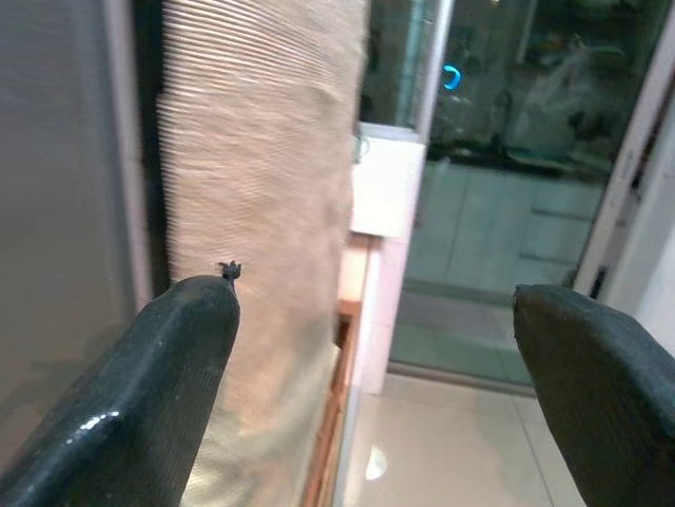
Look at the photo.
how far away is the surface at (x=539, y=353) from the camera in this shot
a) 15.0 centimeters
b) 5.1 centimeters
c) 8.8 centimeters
c) 8.8 centimeters
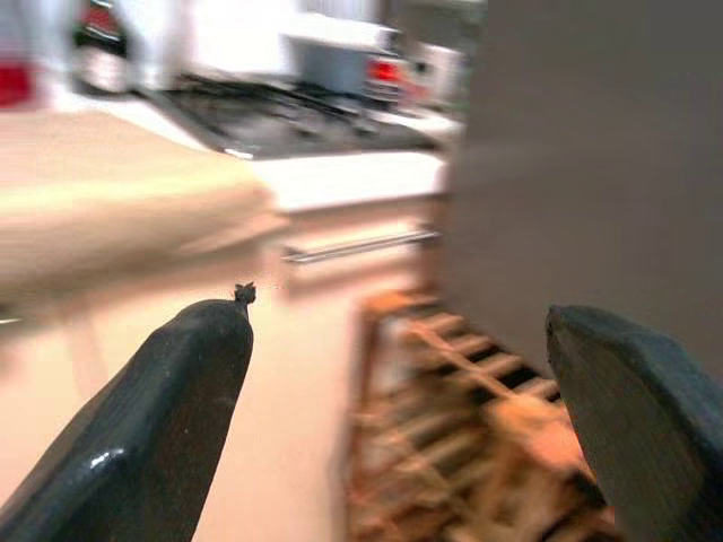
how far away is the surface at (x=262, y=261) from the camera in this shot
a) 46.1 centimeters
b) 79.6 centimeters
a) 46.1 centimeters
